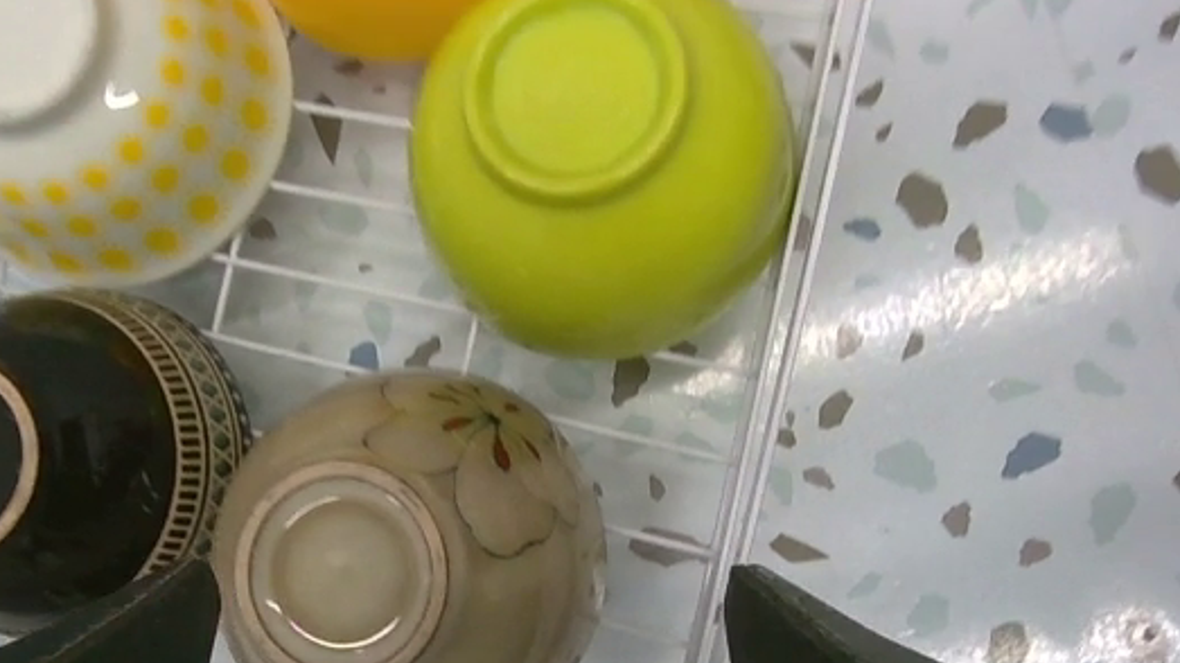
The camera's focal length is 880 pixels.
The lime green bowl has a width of 10 cm.
